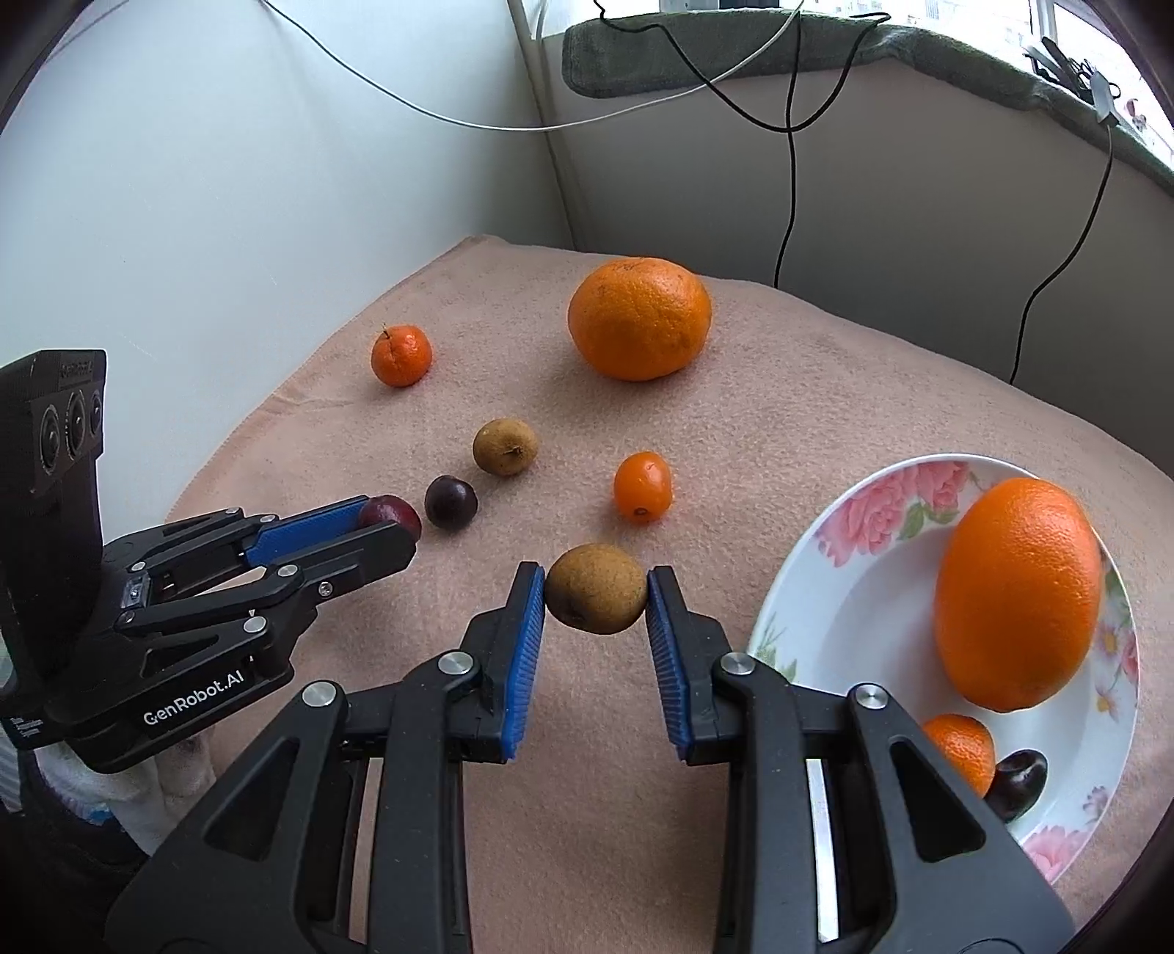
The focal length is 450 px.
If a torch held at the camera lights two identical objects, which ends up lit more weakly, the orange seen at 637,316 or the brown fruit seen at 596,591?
the orange
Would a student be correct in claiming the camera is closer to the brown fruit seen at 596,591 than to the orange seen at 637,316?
yes
